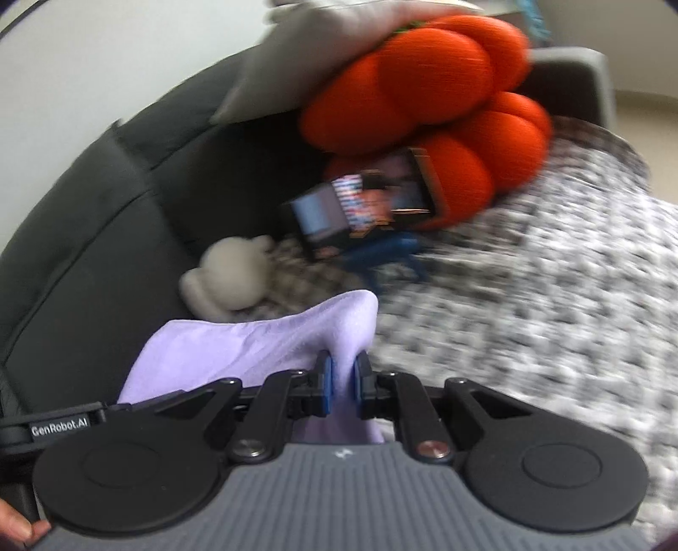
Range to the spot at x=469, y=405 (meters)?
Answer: 0.075 metres.
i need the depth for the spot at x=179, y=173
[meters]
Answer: Roughly 0.544 metres.
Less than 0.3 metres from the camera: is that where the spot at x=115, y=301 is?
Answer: No.
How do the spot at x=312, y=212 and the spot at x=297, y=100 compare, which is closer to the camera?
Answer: The spot at x=312, y=212 is closest.
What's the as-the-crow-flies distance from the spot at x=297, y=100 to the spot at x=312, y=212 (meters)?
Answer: approx 0.245 metres
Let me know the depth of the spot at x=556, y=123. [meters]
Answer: Its depth is about 0.391 metres.
